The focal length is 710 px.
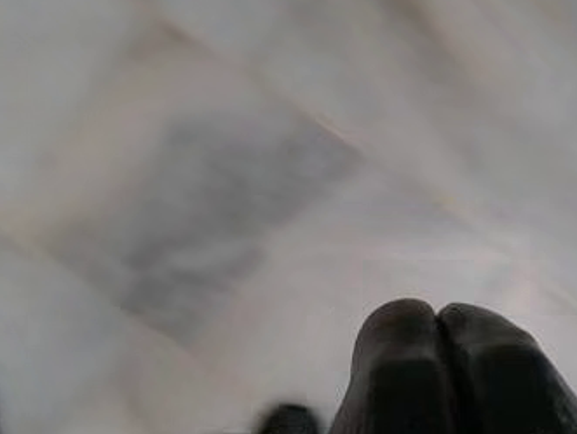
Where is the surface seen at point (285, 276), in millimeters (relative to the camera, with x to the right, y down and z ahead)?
(-2, 56, 658)

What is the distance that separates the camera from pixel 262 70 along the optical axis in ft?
2.30

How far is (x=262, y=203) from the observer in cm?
67.4

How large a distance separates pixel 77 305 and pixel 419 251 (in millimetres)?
321

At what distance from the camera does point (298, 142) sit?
0.68 metres

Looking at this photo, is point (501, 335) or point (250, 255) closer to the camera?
point (501, 335)

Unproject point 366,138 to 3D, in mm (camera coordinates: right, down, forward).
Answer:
(76, -74, 679)

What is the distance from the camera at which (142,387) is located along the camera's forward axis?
25.49 inches

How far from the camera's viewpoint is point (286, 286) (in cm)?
65.6

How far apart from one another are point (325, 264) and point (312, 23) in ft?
0.78

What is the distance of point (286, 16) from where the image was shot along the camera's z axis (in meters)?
0.71

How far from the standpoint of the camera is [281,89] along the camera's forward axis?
695 mm

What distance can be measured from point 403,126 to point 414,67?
0.199ft

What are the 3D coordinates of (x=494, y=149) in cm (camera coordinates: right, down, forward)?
(19.8, -6.5, 66.6)

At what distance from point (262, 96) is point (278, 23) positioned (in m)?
0.08

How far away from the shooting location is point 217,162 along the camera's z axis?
686 millimetres

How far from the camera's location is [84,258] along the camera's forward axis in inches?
26.62

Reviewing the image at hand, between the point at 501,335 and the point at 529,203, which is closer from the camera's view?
the point at 501,335

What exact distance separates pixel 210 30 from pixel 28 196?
0.769 ft

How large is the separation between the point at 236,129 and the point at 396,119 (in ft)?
0.51
